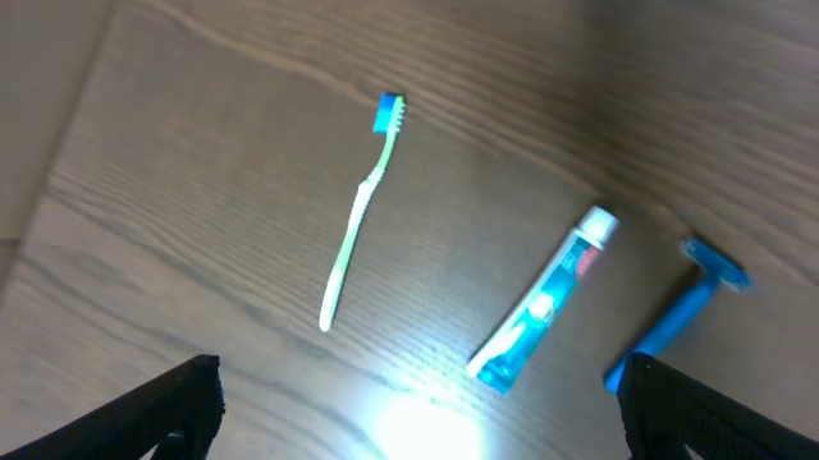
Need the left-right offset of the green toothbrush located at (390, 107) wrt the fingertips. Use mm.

left: 16 mm

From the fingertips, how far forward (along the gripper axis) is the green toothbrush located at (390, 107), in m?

~0.252 m

